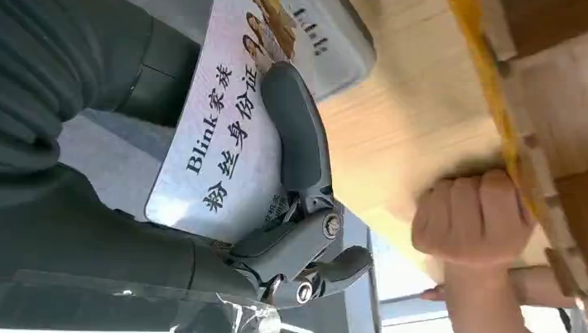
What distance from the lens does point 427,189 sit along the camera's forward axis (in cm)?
30.0

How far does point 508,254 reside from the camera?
0.836 feet

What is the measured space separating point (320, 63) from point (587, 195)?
0.14m

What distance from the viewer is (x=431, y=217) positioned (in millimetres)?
287

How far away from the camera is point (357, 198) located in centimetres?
31.5

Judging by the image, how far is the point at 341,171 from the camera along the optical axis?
0.28 metres

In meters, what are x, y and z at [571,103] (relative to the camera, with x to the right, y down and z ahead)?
(0.122, -0.028, 0.150)

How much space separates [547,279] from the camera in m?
0.44

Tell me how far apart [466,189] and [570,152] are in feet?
0.36

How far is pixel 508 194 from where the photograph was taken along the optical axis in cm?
25.5

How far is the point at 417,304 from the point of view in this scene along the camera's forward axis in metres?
2.92

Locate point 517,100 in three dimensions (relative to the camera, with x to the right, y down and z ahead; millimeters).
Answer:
(67, -20, 104)

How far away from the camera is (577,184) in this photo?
0.17 metres

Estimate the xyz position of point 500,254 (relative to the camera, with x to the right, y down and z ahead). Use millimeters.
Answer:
(152, 65, 255)
